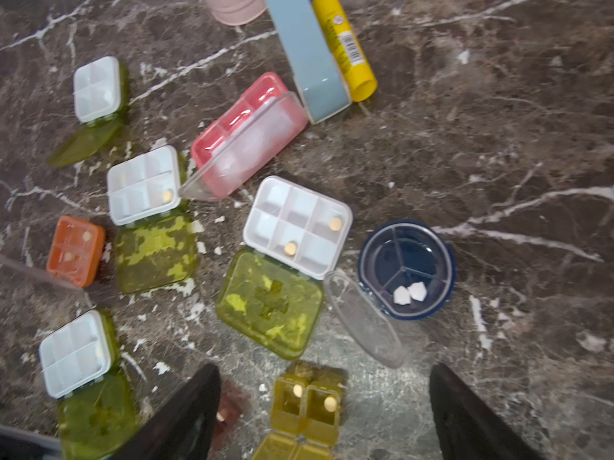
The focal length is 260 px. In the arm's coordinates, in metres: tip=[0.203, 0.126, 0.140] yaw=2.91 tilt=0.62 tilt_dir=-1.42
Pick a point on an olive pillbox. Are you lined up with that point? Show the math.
Olive pillbox: pixel (306, 401)
Spot straight below the gripper: (362, 310)
Offset right in the picture ≈ -0.045 m
Offset up in the picture ≈ -0.068 m
Picture right, in the arm's axes = (cos(yaw), sin(yaw)) = (cos(2.91), sin(2.91)) = (-0.973, 0.230)
Picture up, in the arm's axes = (-sin(yaw), cos(yaw)) = (-0.230, -0.973)
Move = offset right * picture right + offset up * picture up = -0.045 * (-0.973, 0.230) + (-0.068) * (-0.230, -0.973) = (0.059, 0.056) m
Goal = tip + move = (0.203, 0.126) + (0.059, 0.056) = (0.262, 0.182) m
Length of the move = sqrt(0.059^2 + 0.056^2) = 0.081 m
Lined up (within 0.02 m)? 0.081 >= 0.02, so no
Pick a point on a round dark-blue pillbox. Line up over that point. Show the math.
Round dark-blue pillbox: pixel (406, 269)
Spot straight below the gripper: (362, 310)
Offset right in the picture ≈ 0.036 m
Offset up in the picture ≈ 0.034 m
Picture right, in the arm's axes = (cos(yaw), sin(yaw)) = (cos(2.91), sin(2.91)) = (-0.973, 0.230)
Picture up, in the arm's axes = (-sin(yaw), cos(yaw)) = (-0.230, -0.973)
Move = offset right * picture right + offset up * picture up = 0.036 * (-0.973, 0.230) + 0.034 * (-0.230, -0.973) = (-0.043, -0.025) m
Goal = tip + move = (0.203, 0.126) + (-0.043, -0.025) = (0.160, 0.101) m
Length of the move = sqrt((-0.043)^2 + (-0.025)^2) = 0.050 m
Lined up to begin with (within 0.02 m)? 0.050 >= 0.02, so no
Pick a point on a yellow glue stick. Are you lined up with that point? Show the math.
Yellow glue stick: pixel (345, 48)
Spot straight below the gripper: (362, 310)
Offset right in the picture ≈ -0.011 m
Offset up in the picture ≈ 0.211 m
Picture right, in the arm's axes = (cos(yaw), sin(yaw)) = (cos(2.91), sin(2.91)) = (-0.973, 0.230)
Picture up, in the arm's axes = (-sin(yaw), cos(yaw)) = (-0.230, -0.973)
Move = offset right * picture right + offset up * picture up = -0.011 * (-0.973, 0.230) + 0.211 * (-0.230, -0.973) = (-0.038, -0.208) m
Goal = tip + move = (0.203, 0.126) + (-0.038, -0.208) = (0.165, -0.082) m
Length of the move = sqrt((-0.038)^2 + (-0.208)^2) = 0.211 m
Lined up (within 0.02 m)? 0.211 >= 0.02, so no
